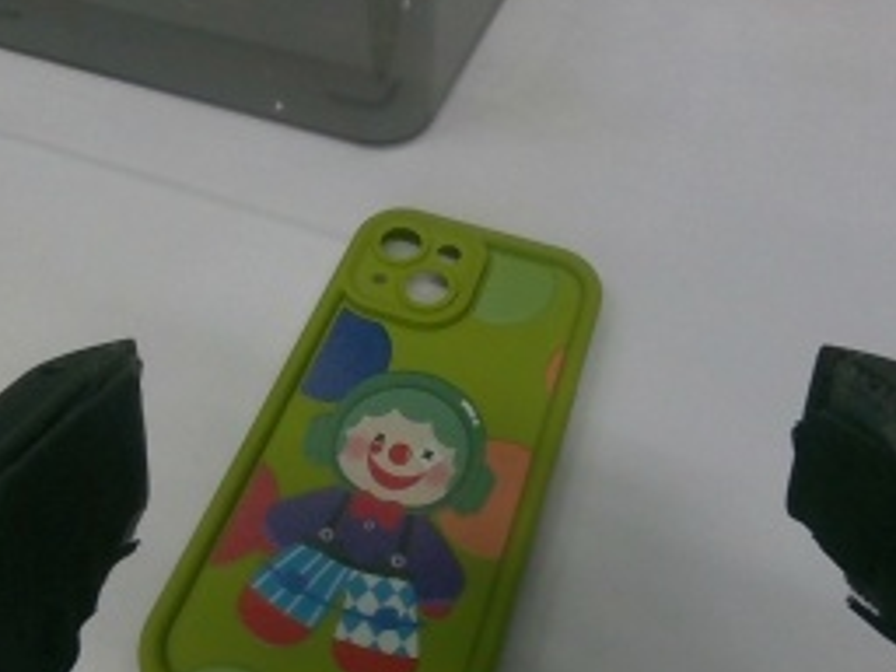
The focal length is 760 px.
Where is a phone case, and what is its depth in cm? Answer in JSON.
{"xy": [327, 624], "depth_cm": 16.9}
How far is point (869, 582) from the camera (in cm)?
7.8
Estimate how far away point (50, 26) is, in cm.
28.3
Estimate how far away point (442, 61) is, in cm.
26.1
